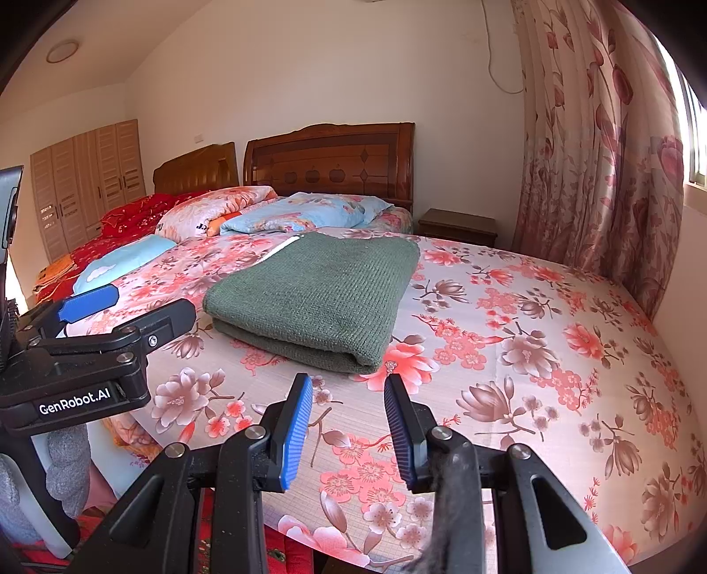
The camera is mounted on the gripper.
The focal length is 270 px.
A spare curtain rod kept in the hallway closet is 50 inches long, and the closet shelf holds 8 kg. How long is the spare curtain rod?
50 inches
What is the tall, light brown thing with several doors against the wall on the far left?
It is a wardrobe.
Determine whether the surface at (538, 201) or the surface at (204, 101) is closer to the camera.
surface at (538, 201)
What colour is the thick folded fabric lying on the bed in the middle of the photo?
Dark green
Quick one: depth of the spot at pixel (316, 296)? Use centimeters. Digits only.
27
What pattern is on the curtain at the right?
Flowers and leaves
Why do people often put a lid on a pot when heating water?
A lid keeps the heat in, so the water boils sooner.
